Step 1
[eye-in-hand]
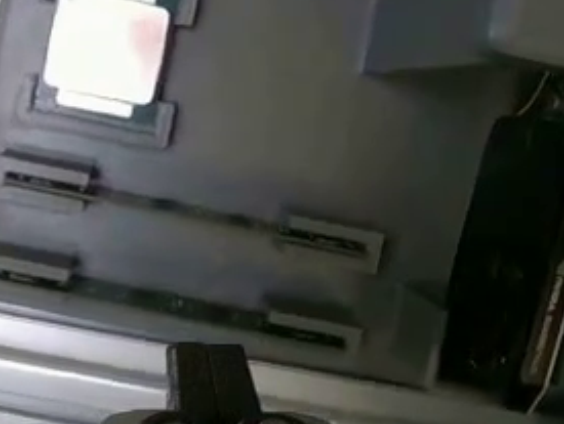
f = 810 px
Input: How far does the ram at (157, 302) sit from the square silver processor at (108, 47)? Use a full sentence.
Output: Measured in 3D, the distance from the square silver processor at (108, 47) to the ram at (157, 302) is 101 millimeters.
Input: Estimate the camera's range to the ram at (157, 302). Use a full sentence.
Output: Looking through the camera, the ram at (157, 302) is about 317 millimeters away.
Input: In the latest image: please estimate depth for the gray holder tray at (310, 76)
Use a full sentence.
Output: In camera coordinates, the gray holder tray at (310, 76) has a depth of 317 millimeters.
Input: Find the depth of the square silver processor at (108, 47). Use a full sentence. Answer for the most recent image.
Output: Looking through the camera, the square silver processor at (108, 47) is about 289 millimeters away.
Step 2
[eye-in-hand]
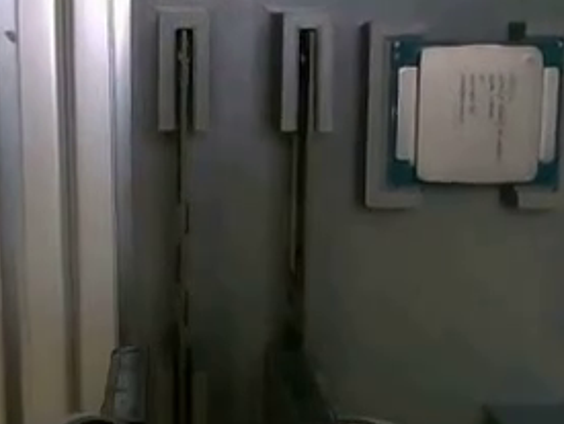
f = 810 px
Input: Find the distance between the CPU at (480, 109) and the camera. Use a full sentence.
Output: The z-distance from the camera to the CPU at (480, 109) is 257 millimeters.
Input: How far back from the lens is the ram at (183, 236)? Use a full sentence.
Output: In this image, the depth of the ram at (183, 236) is roughly 261 millimeters.
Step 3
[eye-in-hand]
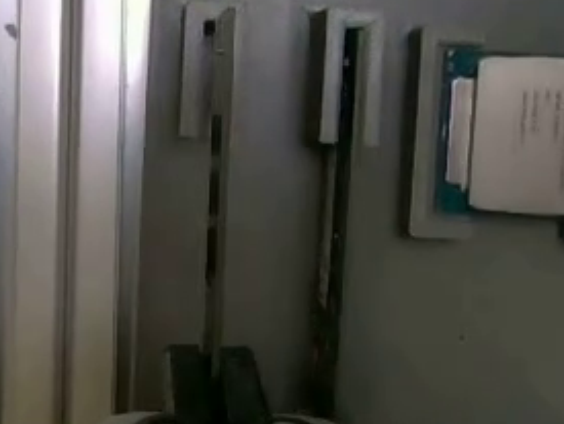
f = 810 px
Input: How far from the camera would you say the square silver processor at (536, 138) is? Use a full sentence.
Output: From the lens, the square silver processor at (536, 138) is about 229 millimeters away.
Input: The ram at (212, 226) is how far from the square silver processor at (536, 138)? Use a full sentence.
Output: From the square silver processor at (536, 138) to the ram at (212, 226) it is 91 millimeters.
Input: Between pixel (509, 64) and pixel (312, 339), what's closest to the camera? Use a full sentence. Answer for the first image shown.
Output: Measured from the camera, the closer of pixel (509, 64) and pixel (312, 339) is pixel (509, 64).
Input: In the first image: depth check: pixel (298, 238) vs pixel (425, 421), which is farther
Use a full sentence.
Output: Of pixel (298, 238) and pixel (425, 421), the camera is farther from pixel (425, 421).
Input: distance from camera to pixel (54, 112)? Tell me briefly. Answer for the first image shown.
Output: Pixel (54, 112) is at a depth of 294 millimeters.
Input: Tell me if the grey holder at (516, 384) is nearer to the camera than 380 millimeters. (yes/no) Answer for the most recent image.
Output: Yes
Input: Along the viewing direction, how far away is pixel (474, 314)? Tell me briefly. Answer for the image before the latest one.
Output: The depth of pixel (474, 314) is 284 millimeters.
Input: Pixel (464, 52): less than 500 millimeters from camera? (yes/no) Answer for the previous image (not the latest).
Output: Yes
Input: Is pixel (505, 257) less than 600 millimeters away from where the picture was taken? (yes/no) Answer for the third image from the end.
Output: Yes
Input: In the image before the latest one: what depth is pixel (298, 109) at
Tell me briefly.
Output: In camera coordinates, pixel (298, 109) has a depth of 243 millimeters.
